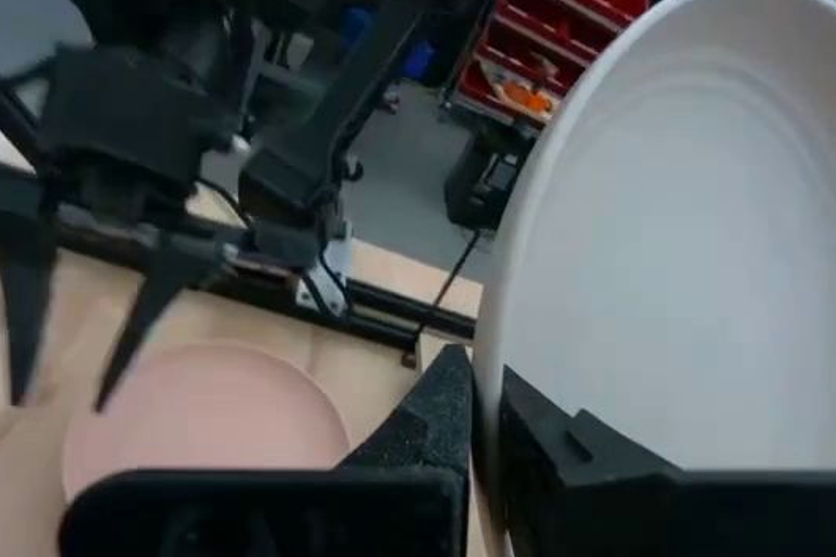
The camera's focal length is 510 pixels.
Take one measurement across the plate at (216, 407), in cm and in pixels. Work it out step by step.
Real size ~ 18.2 cm
Opposite edges: (68, 429), (328, 398)
Size in pixels = sqrt((328 - 68)**2 + (429 - 398)**2) = 262 px
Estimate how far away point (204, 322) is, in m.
0.464
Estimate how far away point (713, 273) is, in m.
0.155
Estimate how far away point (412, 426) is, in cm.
6.9
